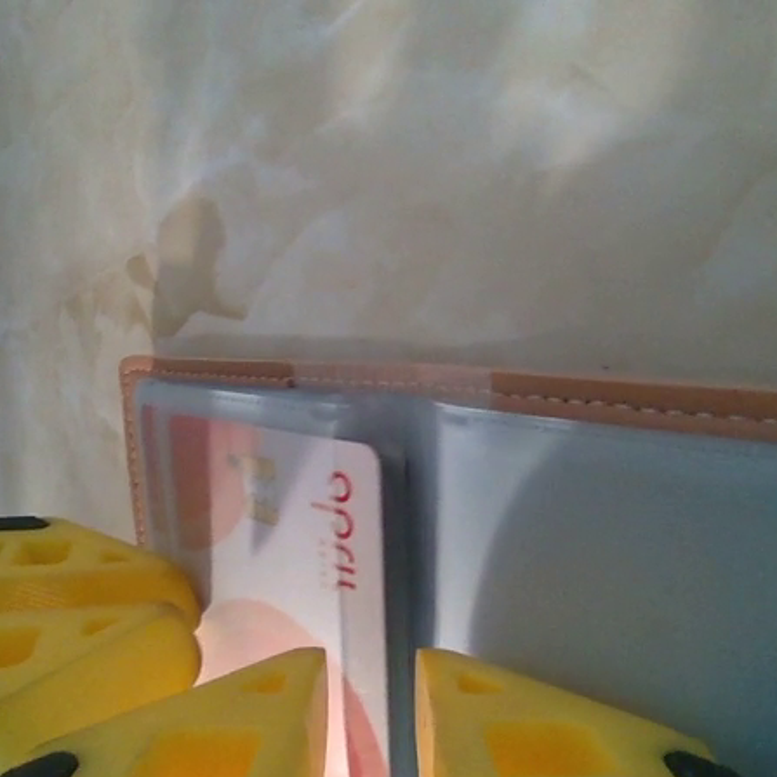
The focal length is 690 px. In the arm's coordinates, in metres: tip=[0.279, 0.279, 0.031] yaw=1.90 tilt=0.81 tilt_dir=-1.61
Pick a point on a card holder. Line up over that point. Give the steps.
Card holder: at (699, 557)
Going straight down, the gripper lands at: (417, 657)
Error right in the picture: about 0.036 m
Error up in the picture: about 0.024 m
Picture right, in the arm's axes = (cos(yaw), sin(yaw)) = (cos(1.90), sin(1.90)) = (-0.323, 0.946)
Picture up, in the arm's axes = (-sin(yaw), cos(yaw)) = (-0.946, -0.323)
Move = error right * picture right + error up * picture up = 0.036 * (-0.323, 0.946) + 0.024 * (-0.946, -0.323) = (-0.034, 0.026) m
Target = tip + move = (0.279, 0.279) + (-0.034, 0.026) = (0.245, 0.305) m
Distance to move = sqrt((-0.034)^2 + 0.026^2) = 0.043 m
Lined up before the move (within 0.02 m)? 0.043 >= 0.02, so no
